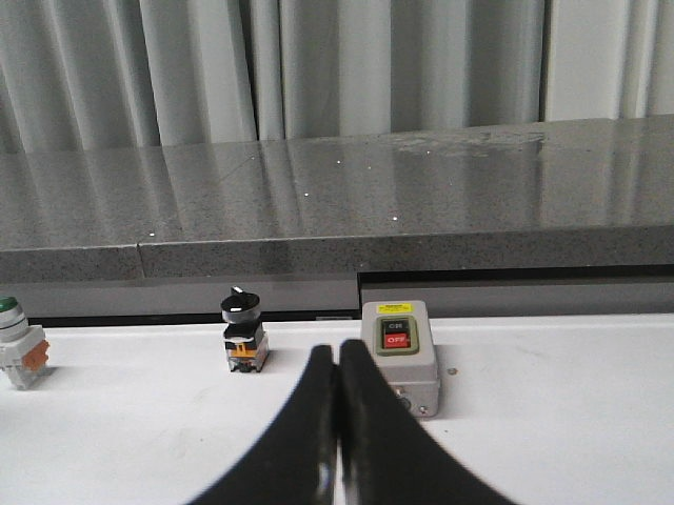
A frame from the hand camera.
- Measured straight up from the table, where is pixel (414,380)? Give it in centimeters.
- 3.6 cm
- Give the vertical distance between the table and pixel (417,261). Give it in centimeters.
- 6.7 cm
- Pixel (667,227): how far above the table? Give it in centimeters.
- 9.3 cm
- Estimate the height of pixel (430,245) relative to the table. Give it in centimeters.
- 8.3 cm
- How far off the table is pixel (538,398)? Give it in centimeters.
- 0.0 cm
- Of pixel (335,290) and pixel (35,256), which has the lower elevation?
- pixel (335,290)
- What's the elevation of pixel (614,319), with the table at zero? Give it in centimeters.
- 0.0 cm
